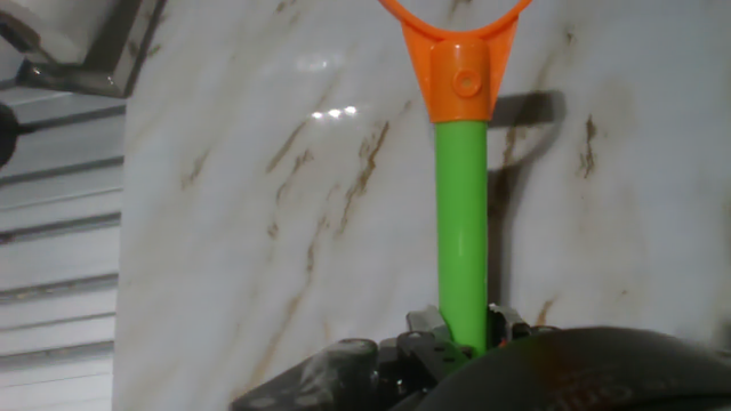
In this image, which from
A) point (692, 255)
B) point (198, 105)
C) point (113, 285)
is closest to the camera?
point (692, 255)

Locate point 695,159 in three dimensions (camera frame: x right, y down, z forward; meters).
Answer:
(0.200, -0.031, 0.323)

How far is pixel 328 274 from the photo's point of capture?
33.0 centimetres

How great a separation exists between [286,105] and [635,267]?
0.255 m

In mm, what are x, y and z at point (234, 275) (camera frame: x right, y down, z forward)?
(-90, 44, 338)

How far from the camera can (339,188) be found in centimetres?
35.0

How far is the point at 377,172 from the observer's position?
0.350 metres

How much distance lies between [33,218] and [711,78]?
1.574 feet

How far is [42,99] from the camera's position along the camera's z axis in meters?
0.416

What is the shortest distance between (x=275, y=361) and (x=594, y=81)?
0.278 metres

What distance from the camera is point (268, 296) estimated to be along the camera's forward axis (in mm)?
330

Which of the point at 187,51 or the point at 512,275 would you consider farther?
the point at 187,51

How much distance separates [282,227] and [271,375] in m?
0.094

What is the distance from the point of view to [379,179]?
348 mm

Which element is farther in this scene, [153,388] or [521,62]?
[521,62]

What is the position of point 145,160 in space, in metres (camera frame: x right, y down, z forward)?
(-0.167, -0.036, 0.381)

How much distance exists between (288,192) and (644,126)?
0.238 meters

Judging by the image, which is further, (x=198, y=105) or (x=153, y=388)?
(x=198, y=105)

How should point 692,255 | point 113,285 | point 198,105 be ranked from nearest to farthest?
point 692,255
point 113,285
point 198,105

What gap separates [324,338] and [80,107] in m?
0.272

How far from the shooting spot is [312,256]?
0.336 metres

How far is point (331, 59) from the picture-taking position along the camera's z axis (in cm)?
38.8

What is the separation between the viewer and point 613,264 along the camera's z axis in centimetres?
30.7
